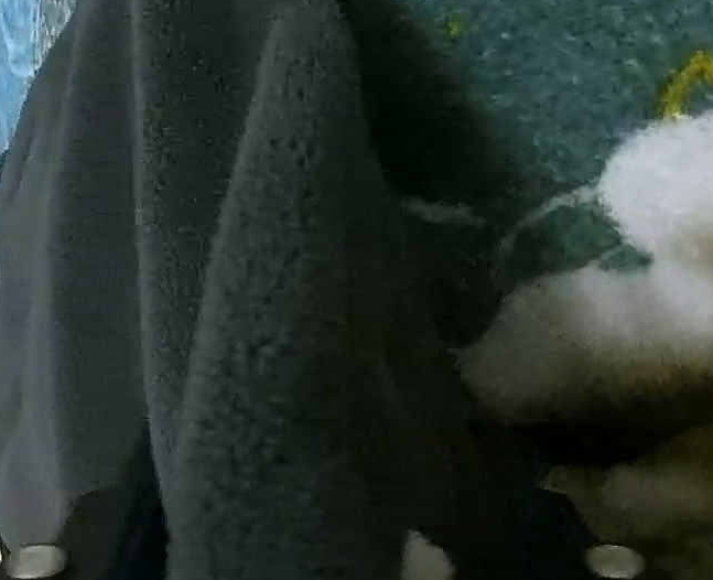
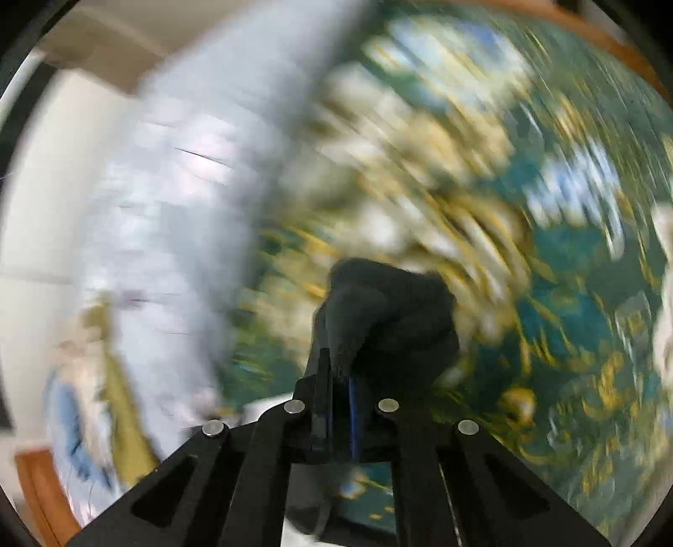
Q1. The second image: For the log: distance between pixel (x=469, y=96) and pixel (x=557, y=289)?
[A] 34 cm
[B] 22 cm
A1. B

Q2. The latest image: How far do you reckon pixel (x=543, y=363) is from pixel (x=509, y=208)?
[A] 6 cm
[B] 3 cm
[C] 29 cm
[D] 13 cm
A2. D

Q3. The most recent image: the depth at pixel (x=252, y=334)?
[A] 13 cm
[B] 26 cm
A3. B

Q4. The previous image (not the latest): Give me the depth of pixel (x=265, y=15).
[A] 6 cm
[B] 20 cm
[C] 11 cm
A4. C

